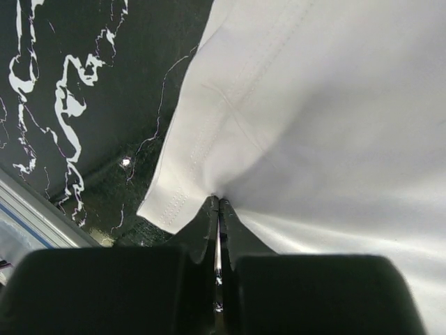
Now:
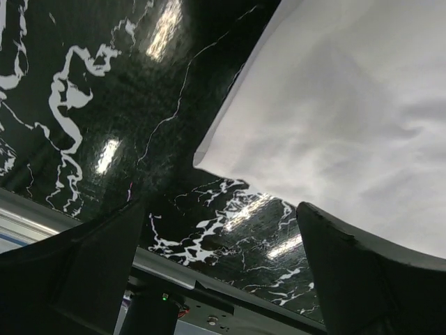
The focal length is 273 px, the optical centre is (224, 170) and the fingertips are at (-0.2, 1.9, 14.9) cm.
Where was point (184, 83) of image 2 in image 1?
[161, 100]
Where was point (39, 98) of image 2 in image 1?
[48, 104]
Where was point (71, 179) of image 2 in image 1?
[76, 188]
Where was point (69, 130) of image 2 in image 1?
[71, 138]
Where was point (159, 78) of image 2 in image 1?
[139, 93]
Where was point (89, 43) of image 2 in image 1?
[80, 52]
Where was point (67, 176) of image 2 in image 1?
[72, 184]
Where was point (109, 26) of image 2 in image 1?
[93, 34]
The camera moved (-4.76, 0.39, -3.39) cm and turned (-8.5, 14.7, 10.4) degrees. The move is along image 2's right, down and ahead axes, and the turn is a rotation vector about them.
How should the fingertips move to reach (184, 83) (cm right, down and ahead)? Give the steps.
Same point in image 1: (161, 100)
Lens distortion: small
With the camera's turn undone = (161, 100) rotated by (8.5, -14.7, -10.4) degrees = (57, 66)
Disparity in x = 57 - 184 = -127 px
Pixels from centre = 57 - 224 = -167 px
Depth = (focal length * move right - pixels from centre * move ahead) / disparity = (273 * (-4.76) - (-167) * (-3.39)) / (-127) = (-1299.48 - 566.13) / (-127) = -1865.61 / (-127) = 14.7 cm
Right of the camera = (x - centre x) * depth / focal length = (184 - 224) * 14.7 / 273 = -2.2 cm
Down from the camera = (y - centre y) * depth / focal length = (83 - 170) * 14.7 / 273 = -4.7 cm
Offset = (right, down, depth) - fingertips = (-2.2, -4.7, 14.7) - (-0.2, 1.9, 14.9) = (-2.0, -6.6, -0.2) cm
Would closing now pinch that exact spot? no
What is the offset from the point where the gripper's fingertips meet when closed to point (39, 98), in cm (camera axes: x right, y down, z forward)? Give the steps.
Same point in image 1: (48, 104)
Lens distortion: small
With the camera's turn undone = (48, 104) rotated by (8.5, -14.7, -10.4) degrees = (-104, 87)
Disparity in x = -104 - 39 = -143 px
Pixels from centre = -104 - 224 = -328 px
Depth = (focal length * move right - pixels from centre * move ahead) / disparity = (273 * (-4.76) - (-328) * (-3.39)) / (-143) = (-1299.48 - 1111.92) / (-143) = -2411.4 / (-143) = 16.9 cm
Right of the camera ~ -11.6 cm
Down from the camera ~ -4.5 cm
Offset = (right, down, depth) - fingertips = (-11.6, -4.5, 16.9) - (-0.2, 1.9, 14.9) = (-11.4, -6.4, 2.0) cm
Would closing now pinch that exact spot? no
